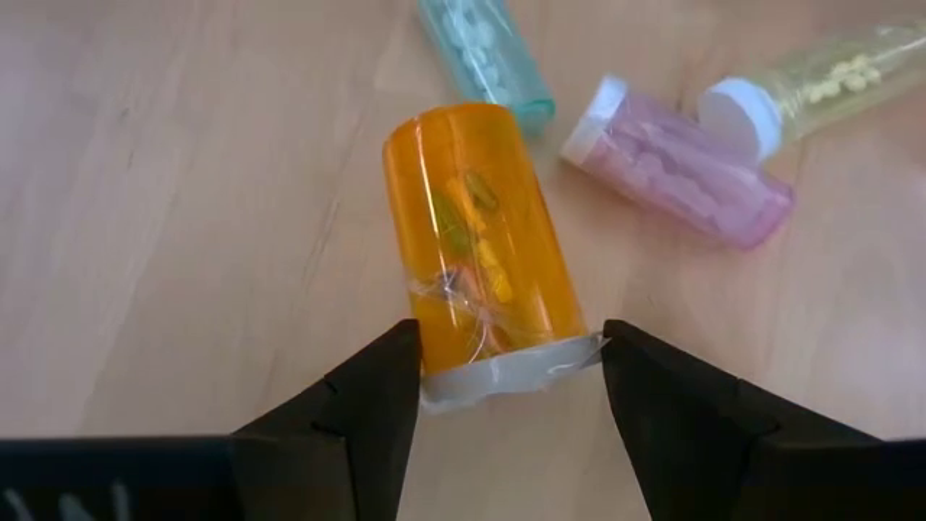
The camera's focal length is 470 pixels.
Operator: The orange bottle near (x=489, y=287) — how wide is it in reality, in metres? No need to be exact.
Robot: around 0.04 m
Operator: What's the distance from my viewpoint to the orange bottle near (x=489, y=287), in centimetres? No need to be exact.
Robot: around 10 cm
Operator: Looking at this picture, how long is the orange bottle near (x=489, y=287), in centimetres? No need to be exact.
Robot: around 6 cm
